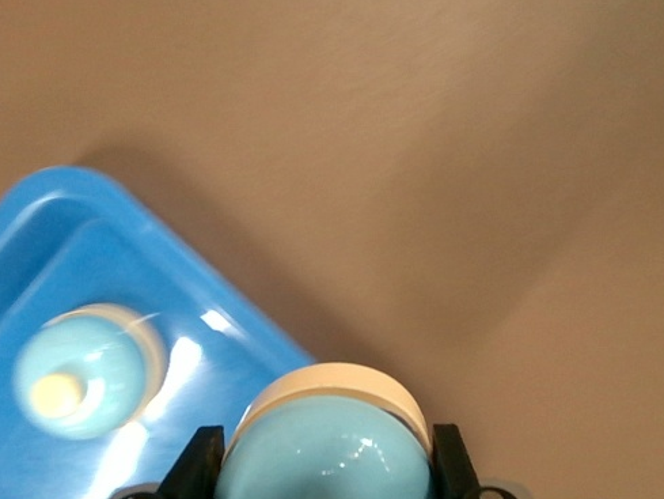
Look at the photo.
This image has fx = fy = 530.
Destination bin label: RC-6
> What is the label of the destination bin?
The destination bin is labelled RC-6.
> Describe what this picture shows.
A black gripper is at a light blue, rounded object with a cream rim, while a similar object with a pale yellow knob sits in a shiny blue tray on a brown surface.
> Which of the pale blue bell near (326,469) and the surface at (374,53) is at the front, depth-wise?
the pale blue bell near (326,469)
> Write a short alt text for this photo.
Two light blue rounded objects with cream rims, one in a blue tray and one at a black gripper, over a brown surface.
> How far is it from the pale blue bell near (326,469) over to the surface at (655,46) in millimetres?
approximately 245 millimeters
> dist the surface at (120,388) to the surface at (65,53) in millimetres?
approximately 164 millimeters
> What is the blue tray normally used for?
A tray is normally used for holding or carrying things.
